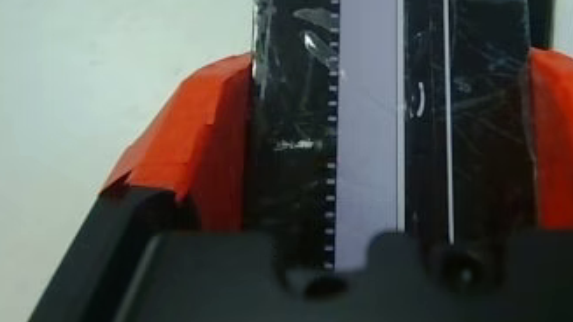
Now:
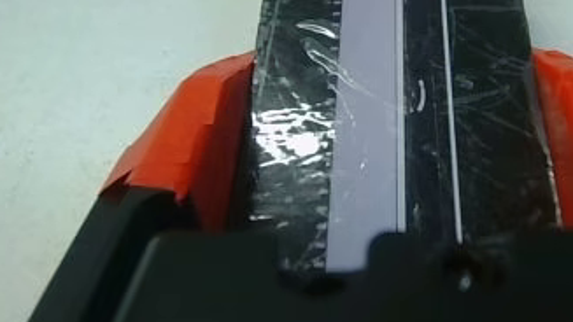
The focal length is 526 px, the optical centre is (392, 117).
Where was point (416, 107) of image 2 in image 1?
moved
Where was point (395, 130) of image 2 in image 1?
moved
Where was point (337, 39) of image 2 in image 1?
moved
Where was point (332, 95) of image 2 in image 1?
moved
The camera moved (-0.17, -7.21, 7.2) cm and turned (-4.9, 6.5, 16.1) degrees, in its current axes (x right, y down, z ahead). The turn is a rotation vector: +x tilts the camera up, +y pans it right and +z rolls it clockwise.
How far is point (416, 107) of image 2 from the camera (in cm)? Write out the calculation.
Match in image 1: it moved, so can't triangulate
Depth ≈ 10.7 cm
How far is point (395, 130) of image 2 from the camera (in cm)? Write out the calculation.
Match in image 1: it moved, so can't triangulate
Depth ≈ 10.5 cm
